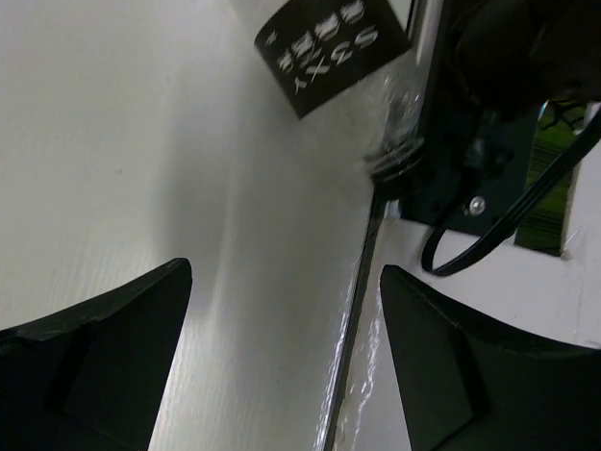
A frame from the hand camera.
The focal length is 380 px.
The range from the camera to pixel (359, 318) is 21.2 cm.
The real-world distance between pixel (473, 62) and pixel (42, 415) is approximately 22.4 cm.
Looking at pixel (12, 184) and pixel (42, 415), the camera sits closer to pixel (42, 415).
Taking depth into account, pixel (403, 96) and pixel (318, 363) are 15.4 cm apart.
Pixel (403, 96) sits 20.6 cm from the camera.
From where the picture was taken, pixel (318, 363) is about 20.9 cm away.
